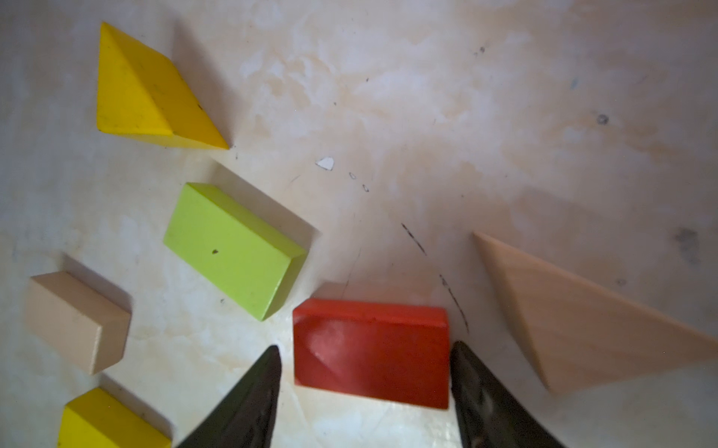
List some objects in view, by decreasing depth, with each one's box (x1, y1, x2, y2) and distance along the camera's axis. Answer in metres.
1. yellow rectangular block: [57, 388, 171, 448], 0.135 m
2. natural wood rectangular block: [25, 271, 131, 374], 0.131 m
3. green rectangular block: [164, 183, 307, 321], 0.103 m
4. yellow triangular block: [97, 23, 228, 149], 0.096 m
5. red rectangular block: [293, 298, 450, 409], 0.090 m
6. wooden triangular block: [475, 233, 718, 393], 0.063 m

